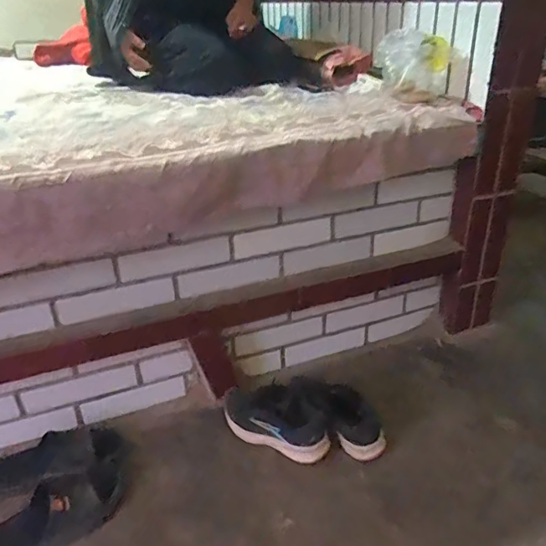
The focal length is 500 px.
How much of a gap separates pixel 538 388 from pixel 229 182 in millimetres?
903

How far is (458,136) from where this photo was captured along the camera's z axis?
1.079m

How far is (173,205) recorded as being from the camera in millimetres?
918

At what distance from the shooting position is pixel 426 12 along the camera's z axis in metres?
1.150

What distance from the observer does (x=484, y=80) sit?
1.096 m

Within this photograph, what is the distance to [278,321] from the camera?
1190 mm

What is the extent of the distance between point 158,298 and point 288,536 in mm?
521

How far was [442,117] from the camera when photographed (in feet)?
3.545

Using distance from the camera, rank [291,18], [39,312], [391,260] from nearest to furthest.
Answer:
[39,312]
[391,260]
[291,18]

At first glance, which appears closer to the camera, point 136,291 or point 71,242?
point 71,242

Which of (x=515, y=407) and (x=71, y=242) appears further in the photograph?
(x=515, y=407)

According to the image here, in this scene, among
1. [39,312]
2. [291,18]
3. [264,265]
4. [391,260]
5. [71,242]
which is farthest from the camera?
[291,18]

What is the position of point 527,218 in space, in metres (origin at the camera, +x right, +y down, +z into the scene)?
(0.901, -0.195, 1.756)

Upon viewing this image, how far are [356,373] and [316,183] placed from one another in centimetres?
53.3

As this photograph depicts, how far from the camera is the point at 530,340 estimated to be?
132.4 centimetres

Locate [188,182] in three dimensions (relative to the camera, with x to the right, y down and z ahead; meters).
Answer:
(-0.153, -0.164, 0.901)

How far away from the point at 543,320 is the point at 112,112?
1251 millimetres

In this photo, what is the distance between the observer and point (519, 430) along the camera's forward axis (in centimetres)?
115.3

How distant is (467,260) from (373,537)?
71.6 centimetres

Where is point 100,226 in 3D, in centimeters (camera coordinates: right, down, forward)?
(-30.3, -8.2, 87.3)

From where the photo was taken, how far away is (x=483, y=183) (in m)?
1.183

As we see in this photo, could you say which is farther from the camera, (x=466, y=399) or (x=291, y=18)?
(x=291, y=18)

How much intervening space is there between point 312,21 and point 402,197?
81.0cm
